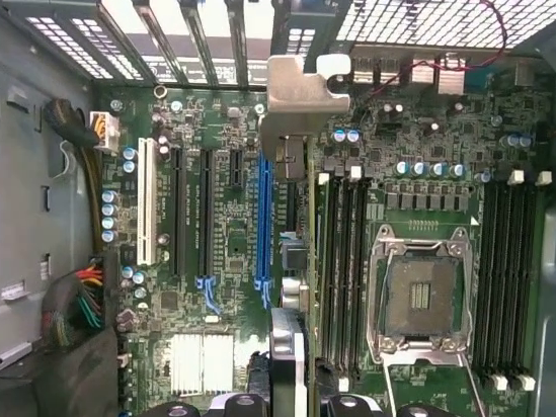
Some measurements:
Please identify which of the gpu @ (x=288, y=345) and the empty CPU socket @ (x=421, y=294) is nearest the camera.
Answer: the gpu
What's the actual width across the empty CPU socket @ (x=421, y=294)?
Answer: 74 mm
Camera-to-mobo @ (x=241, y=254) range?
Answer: 286 mm
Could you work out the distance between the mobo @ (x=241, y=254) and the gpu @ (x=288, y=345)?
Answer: 157 mm
